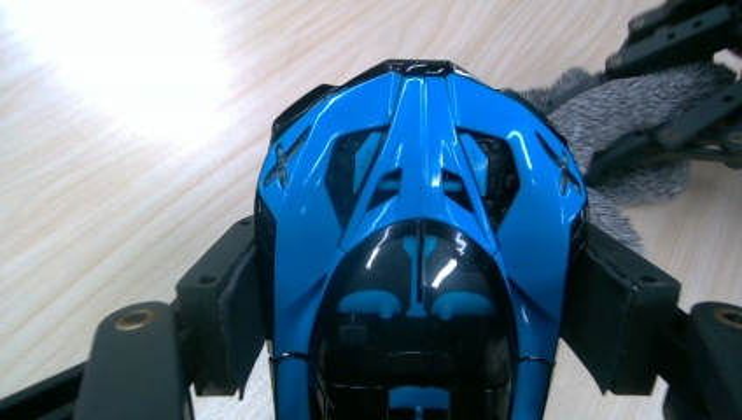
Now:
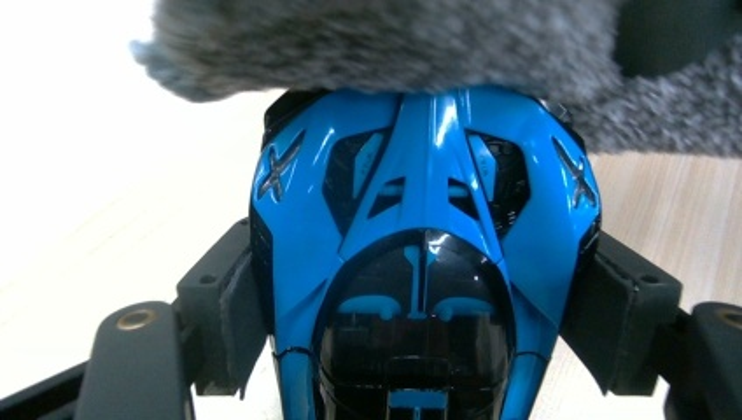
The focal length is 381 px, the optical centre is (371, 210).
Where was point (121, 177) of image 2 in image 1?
[191, 170]
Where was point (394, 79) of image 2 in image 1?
moved
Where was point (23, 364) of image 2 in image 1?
hidden
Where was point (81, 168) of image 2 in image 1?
[156, 162]
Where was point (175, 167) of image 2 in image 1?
[238, 161]
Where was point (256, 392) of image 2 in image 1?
hidden
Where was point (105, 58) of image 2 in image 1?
[177, 66]
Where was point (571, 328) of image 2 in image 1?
on the gripper
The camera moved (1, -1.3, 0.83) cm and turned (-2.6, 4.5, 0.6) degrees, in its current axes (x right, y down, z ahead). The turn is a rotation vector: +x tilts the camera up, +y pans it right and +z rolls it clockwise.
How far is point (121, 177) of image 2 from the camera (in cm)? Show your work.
In image 1: (191, 170)
Lens distortion: small
With the camera's turn undone = (191, 170) rotated by (2.6, -4.5, -0.6) degrees = (151, 153)
Disparity in x = 151 - 121 = 30 px
Pixels from centre = 151 - 371 = -220 px
Depth = (focal length × move right - pixels from centre × move ahead) / disparity = (381 × 1 - (-220) × 0.83) / 30 = (381 - (-182.6)) / 30 = 563.6 / 30 = 18.8 cm
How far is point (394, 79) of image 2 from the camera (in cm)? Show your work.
In image 1: it moved, so can't triangulate
Estimated depth ≈ 6.1 cm
